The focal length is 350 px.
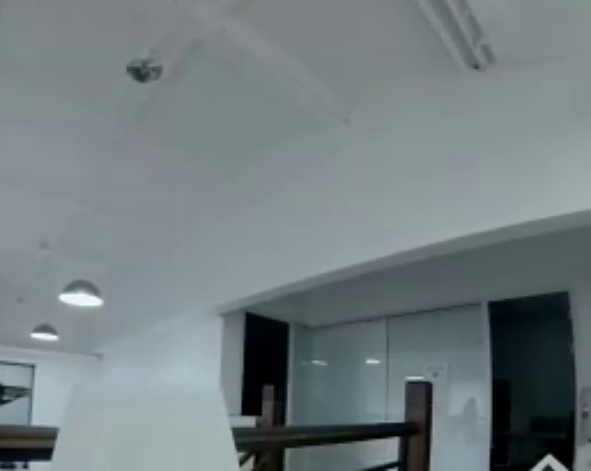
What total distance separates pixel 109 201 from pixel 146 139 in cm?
120.1

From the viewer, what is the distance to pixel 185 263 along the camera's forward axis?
4.314m

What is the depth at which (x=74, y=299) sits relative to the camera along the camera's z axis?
3623 millimetres

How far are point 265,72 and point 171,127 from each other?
115.7 centimetres

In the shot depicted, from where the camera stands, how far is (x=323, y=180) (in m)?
3.234

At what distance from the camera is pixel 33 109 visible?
9.637 ft

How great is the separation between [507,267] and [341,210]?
1.733 metres

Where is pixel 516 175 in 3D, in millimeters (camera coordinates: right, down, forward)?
(1372, -454, 2164)

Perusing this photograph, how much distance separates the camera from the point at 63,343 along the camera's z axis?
5714 mm

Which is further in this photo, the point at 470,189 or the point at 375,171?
the point at 375,171

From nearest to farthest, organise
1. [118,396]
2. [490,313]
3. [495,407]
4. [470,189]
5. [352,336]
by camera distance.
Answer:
[118,396], [470,189], [495,407], [490,313], [352,336]

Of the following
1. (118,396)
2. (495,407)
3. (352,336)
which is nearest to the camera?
(118,396)

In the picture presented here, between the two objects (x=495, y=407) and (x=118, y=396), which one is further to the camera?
(x=495, y=407)

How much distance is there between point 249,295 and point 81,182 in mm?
2498

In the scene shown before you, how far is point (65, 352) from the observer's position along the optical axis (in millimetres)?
5713

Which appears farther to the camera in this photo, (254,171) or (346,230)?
(254,171)

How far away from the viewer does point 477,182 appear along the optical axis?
2.323m

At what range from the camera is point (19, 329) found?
5265 mm

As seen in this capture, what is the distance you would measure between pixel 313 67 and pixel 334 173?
34.81 inches

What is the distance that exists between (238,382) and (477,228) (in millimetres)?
3141

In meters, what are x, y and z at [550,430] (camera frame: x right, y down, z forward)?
(2.814, 1.788, 2.899)

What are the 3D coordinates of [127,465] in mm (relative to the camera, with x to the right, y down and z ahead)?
(-124, 159, 194)

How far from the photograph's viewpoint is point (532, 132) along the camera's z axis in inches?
86.28
